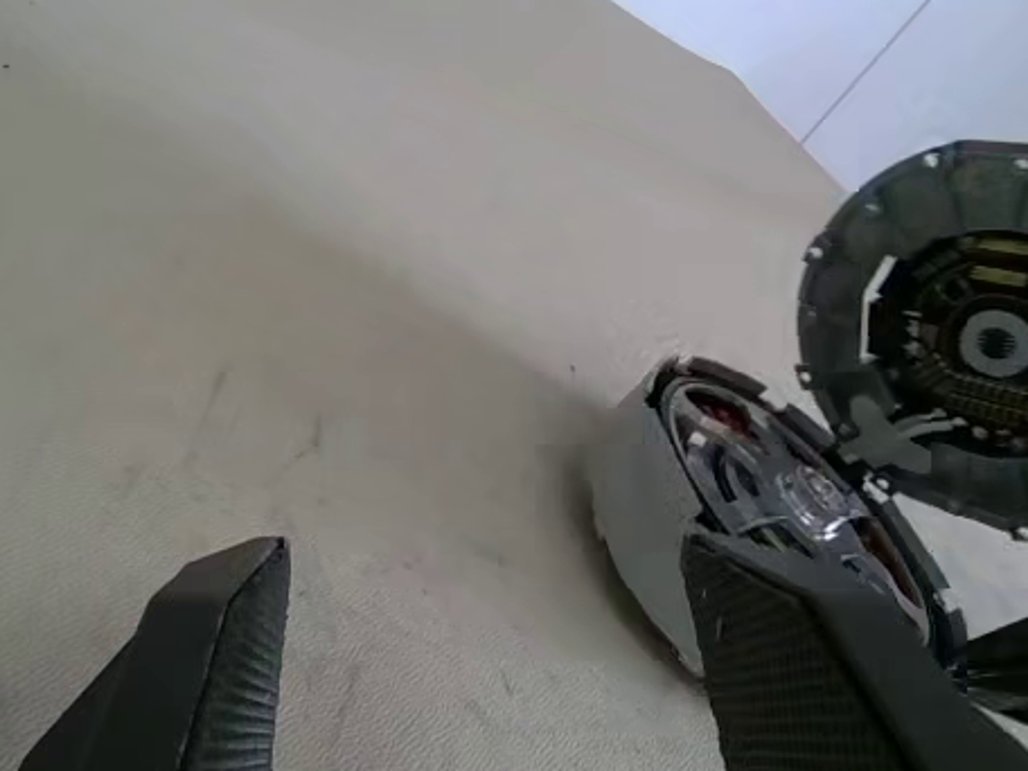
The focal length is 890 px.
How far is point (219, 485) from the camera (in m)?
0.16
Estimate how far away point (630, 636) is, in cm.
19.3
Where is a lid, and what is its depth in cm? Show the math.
Location: (954, 321)
Edges: (954, 145), (954, 512)
Apparent size = 512 - 145 = 367 px
True size ≈ 8.2 cm
Distance from the camera = focal length * true size / apparent size = 890 * 8.2 / 367 = 19.9 cm
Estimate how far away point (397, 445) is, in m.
0.19
